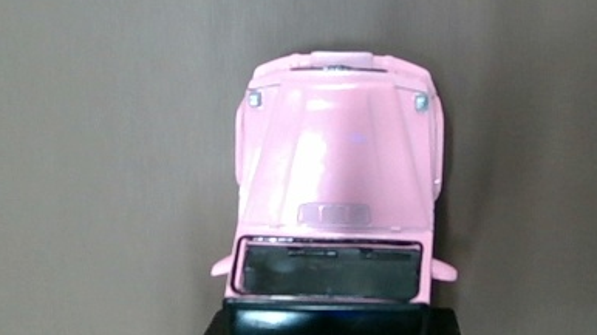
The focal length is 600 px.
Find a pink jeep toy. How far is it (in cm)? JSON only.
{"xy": [337, 128], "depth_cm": 13.6}
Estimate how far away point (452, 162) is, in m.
0.163
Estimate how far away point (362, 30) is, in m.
0.159
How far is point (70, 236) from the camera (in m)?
0.167
